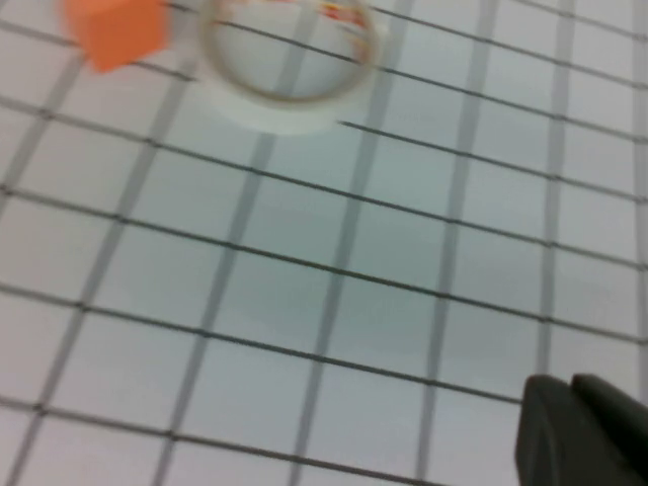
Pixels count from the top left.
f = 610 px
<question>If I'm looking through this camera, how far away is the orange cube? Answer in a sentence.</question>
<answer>From where the picture was taken, the orange cube is about 27.0 centimetres away.</answer>
